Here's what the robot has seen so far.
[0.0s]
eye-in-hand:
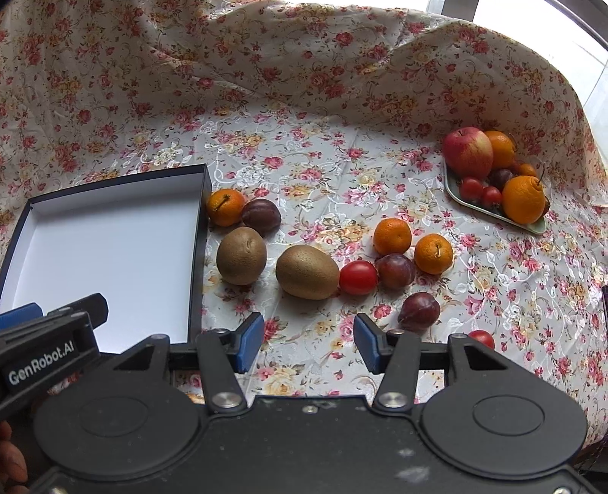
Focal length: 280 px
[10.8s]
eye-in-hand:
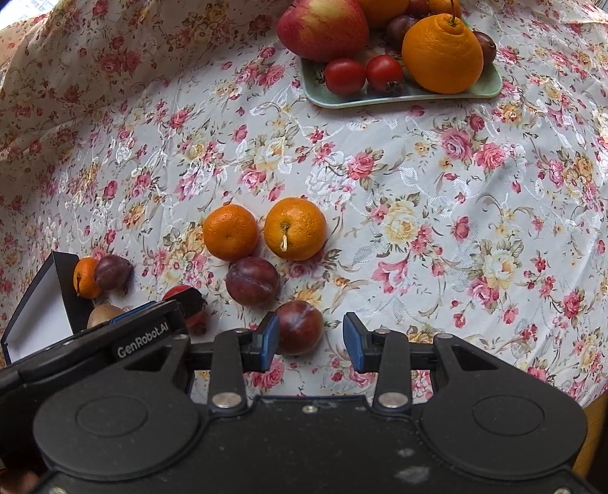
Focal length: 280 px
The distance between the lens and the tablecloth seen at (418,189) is 19.2 centimeters.
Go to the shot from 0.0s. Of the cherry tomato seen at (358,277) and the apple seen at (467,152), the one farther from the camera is the apple.
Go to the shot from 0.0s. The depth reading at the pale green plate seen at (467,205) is 32.4 centimeters.
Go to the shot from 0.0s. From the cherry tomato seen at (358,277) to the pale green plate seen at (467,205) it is 19.3 centimeters.
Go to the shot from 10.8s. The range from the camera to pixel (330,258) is 19.8 centimeters.
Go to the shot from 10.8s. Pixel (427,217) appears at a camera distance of 18.9 centimeters.
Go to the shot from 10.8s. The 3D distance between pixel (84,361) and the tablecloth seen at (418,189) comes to 21.3 centimeters.
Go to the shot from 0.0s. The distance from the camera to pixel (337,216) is 31.3 centimeters.
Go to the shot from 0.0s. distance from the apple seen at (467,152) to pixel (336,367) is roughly 29.9 centimeters
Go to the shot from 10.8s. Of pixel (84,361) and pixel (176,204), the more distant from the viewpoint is pixel (176,204).
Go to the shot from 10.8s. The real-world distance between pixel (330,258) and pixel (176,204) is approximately 14.4 centimeters.
